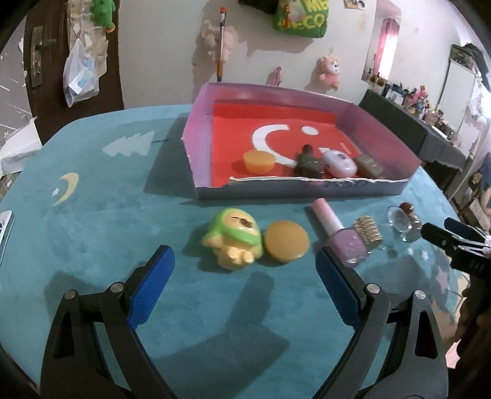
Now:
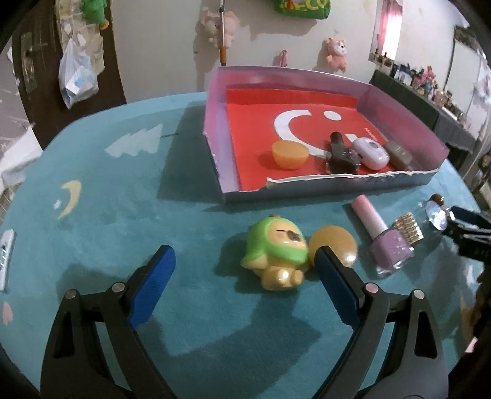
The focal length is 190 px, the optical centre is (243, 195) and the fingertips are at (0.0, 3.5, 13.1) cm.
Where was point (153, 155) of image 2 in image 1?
[144, 157]
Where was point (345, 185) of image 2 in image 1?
[303, 188]
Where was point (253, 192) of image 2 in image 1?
[219, 189]
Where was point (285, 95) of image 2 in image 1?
[268, 111]
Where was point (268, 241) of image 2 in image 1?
[224, 224]
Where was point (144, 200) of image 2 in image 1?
[131, 193]
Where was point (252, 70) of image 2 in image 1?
[241, 87]
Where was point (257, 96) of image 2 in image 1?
[242, 110]
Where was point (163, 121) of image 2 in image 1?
[155, 128]
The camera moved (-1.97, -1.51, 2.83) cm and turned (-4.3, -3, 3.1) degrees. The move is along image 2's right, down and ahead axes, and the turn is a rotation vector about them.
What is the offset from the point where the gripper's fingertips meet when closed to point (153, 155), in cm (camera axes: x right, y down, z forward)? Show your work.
In image 1: (144, 157)
Lens distortion: too large to triangulate
Depth ~ 20.6 cm
Right of the camera ~ -10.8 cm
Down from the camera ~ -4.9 cm
Offset = (right, down, depth) - fingertips = (-10.8, -4.9, 20.6) - (0.0, 3.5, 13.1) = (-10.8, -8.4, 7.5) cm
Between the fingers? no
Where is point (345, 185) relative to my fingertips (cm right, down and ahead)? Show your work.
In image 1: (303, 188)
Lens distortion: too large to triangulate
Depth ~ 14.7 cm
Right of the camera ~ 8.8 cm
Down from the camera ~ -0.9 cm
Offset = (right, down, depth) - fingertips = (8.8, -0.9, 14.7) - (0.0, 3.5, 13.1) = (8.8, -4.4, 1.6) cm
Between the fingers? no
